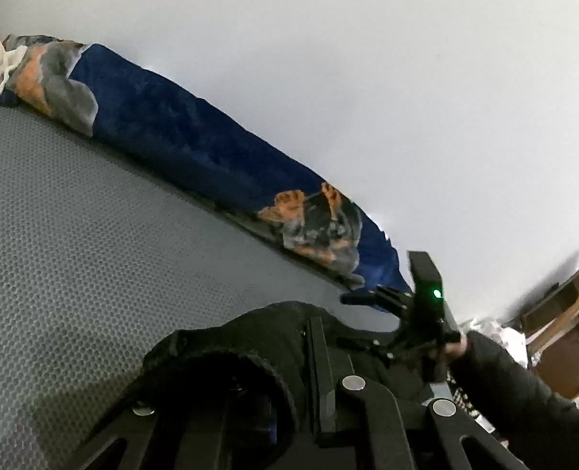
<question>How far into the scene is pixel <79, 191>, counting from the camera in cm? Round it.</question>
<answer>24 cm.</answer>
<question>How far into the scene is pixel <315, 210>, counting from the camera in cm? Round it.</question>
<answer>45 cm.</answer>
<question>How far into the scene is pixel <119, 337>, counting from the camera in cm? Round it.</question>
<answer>19 cm.</answer>
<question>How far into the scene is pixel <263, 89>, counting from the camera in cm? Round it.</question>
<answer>40 cm.</answer>
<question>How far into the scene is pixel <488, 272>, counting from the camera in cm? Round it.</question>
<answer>91 cm.</answer>
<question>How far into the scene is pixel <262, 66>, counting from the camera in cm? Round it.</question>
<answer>38 cm.</answer>
